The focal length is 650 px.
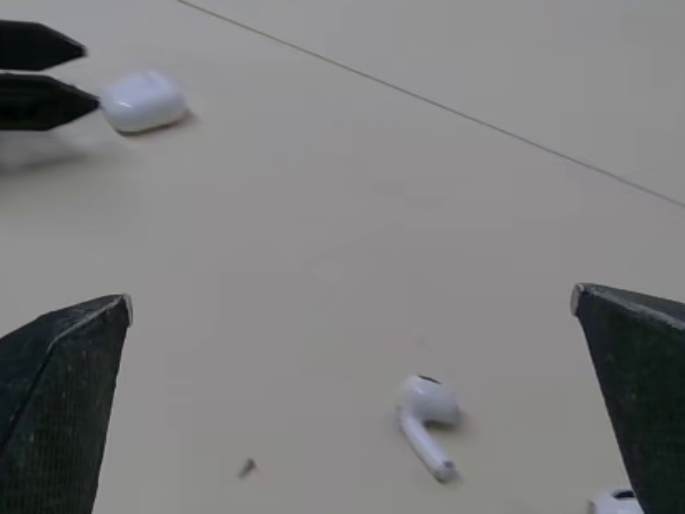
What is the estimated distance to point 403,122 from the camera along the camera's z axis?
0.37 m

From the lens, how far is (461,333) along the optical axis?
0.761ft

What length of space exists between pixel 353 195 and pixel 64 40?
210 mm

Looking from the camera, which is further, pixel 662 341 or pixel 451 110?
pixel 451 110

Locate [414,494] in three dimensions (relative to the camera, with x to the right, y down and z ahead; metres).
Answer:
(0.020, 0.065, 0.181)

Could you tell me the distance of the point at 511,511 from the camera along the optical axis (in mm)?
177

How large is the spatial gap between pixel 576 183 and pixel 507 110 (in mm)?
83

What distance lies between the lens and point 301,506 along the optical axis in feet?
0.58

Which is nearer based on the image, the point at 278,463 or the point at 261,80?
the point at 278,463

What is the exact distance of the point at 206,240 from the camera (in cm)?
28.0

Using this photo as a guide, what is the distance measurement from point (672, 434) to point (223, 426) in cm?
14.3

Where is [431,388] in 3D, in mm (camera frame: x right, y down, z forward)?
(26, 39, 198)

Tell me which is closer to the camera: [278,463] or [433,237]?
[278,463]

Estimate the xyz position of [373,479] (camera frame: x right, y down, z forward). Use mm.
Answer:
(8, 62, 184)

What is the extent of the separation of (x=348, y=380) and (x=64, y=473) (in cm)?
14.5

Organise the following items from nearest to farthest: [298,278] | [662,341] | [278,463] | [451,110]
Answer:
[662,341] < [278,463] < [298,278] < [451,110]

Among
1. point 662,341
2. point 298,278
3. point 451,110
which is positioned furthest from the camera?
point 451,110

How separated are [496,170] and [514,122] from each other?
2.24 inches

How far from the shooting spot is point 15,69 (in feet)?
1.23

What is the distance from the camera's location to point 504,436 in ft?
0.64

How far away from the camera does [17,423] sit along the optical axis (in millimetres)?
63

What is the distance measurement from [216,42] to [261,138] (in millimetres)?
166

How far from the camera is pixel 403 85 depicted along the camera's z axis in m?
0.41
